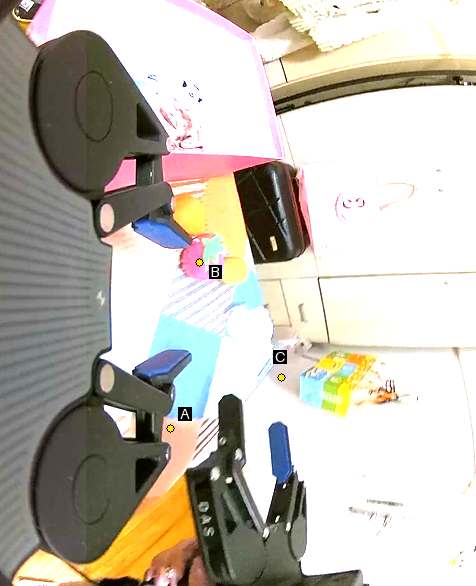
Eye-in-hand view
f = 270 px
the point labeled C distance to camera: 45 in
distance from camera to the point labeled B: 12 in
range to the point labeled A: 12 in
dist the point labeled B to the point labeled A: 8 in
